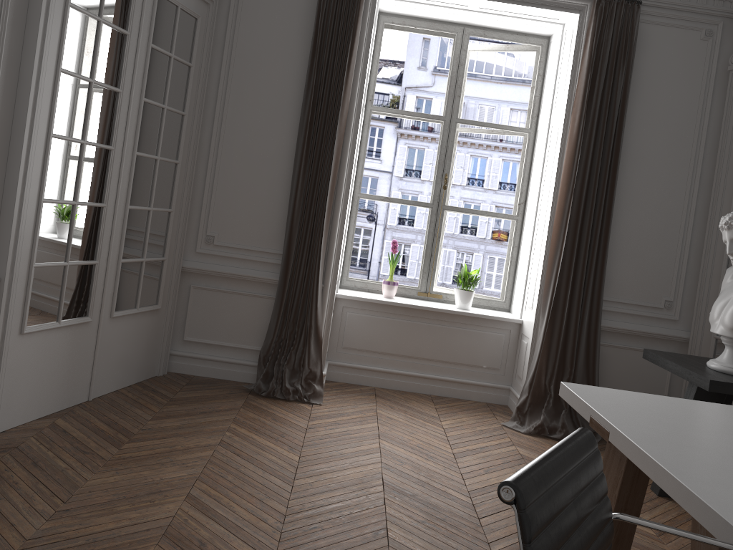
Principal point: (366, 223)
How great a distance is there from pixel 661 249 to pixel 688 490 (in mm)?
3337

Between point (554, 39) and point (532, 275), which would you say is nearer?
point (532, 275)

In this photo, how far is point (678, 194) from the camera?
4650 mm

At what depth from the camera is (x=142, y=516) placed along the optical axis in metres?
2.55

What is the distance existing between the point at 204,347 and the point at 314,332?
83 centimetres

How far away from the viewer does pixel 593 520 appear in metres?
1.29

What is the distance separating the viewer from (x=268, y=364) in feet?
14.6

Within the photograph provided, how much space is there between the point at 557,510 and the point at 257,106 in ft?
12.8

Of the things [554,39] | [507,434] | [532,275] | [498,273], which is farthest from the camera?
[498,273]

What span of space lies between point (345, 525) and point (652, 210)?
324 centimetres

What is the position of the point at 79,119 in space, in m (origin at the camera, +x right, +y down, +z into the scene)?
(-1.53, -0.55, 3.38)

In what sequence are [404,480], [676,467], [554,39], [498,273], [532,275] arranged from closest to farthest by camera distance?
[676,467] < [404,480] < [532,275] < [554,39] < [498,273]

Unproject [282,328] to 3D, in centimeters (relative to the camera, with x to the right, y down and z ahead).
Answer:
(-60, 75, 451)

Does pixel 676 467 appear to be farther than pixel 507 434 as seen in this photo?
No

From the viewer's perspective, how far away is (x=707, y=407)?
2.59m

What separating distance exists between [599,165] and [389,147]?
155 inches

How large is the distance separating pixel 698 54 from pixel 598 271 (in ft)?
5.78

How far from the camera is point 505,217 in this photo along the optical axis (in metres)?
5.29

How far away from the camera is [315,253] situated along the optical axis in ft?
14.8

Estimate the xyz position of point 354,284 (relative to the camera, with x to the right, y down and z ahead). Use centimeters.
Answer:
(-10, 51, 529)

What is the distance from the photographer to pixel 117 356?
13.1 ft

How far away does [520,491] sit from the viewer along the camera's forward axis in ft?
3.45

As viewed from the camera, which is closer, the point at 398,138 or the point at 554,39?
the point at 554,39
